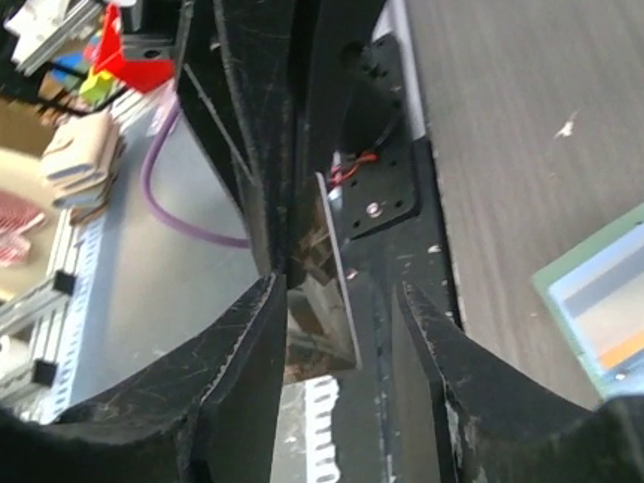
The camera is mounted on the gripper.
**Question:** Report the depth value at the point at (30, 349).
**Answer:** Around 32.0 inches.

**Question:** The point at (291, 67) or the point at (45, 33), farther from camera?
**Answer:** The point at (45, 33).

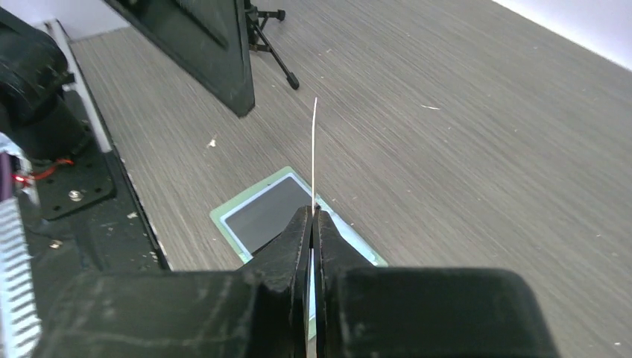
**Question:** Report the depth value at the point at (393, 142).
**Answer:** Around 15.8 inches.

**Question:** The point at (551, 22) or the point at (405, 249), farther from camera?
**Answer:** The point at (551, 22).

